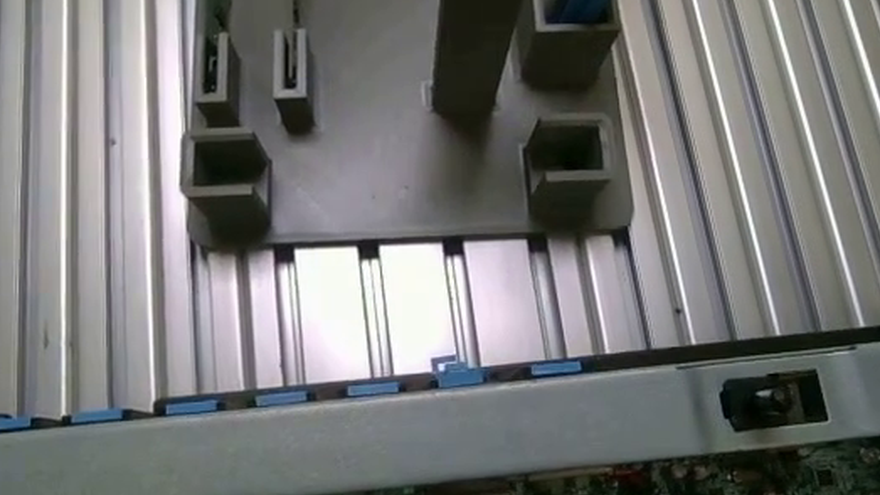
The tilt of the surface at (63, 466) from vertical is 89 degrees.
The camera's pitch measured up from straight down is 17 degrees.
